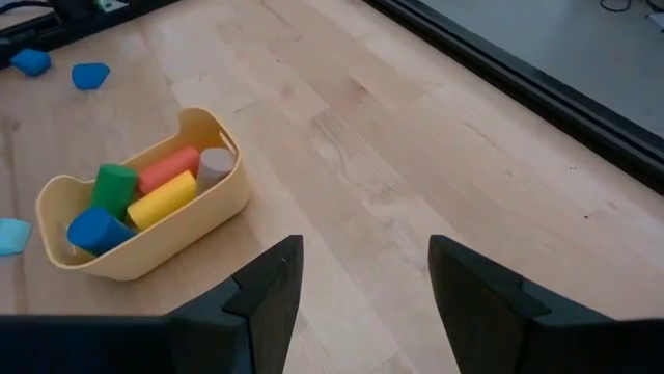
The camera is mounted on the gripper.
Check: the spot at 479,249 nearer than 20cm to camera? No.
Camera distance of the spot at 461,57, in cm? 39.2cm.
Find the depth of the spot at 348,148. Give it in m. 0.339m.
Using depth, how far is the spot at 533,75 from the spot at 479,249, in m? 0.208m.
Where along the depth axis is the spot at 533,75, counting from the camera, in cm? 34.9cm.
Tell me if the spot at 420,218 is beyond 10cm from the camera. Yes.
